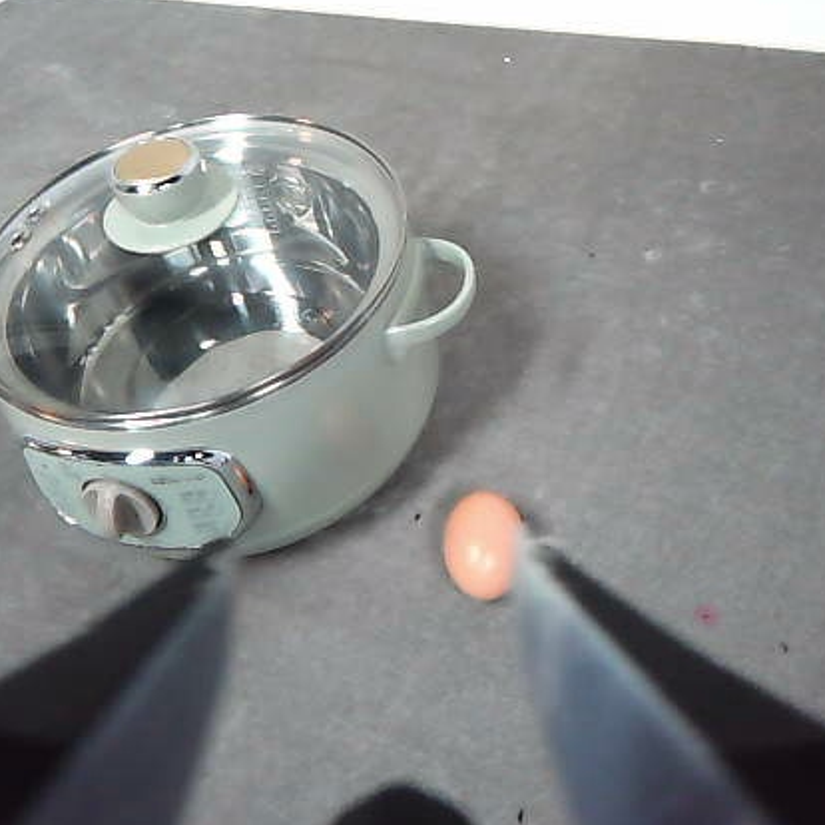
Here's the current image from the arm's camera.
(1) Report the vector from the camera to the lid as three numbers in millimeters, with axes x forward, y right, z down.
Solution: 549, -116, -75
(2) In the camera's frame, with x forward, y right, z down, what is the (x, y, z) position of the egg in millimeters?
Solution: 452, 47, 72
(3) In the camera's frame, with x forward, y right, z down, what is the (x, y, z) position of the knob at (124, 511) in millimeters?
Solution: 426, -126, 60
